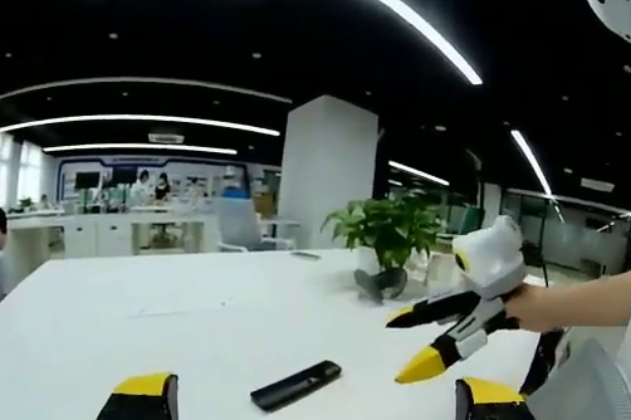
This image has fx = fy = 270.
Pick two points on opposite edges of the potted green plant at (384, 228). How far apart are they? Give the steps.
True size ≈ 28.3 cm
Opposite edges: (358, 253), (420, 197)
Size in pixels = sqrt((420 - 358)^2 + (253 - 197)^2) = 84 px
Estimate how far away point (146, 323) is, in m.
0.45
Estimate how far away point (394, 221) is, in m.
0.77
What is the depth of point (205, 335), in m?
0.46
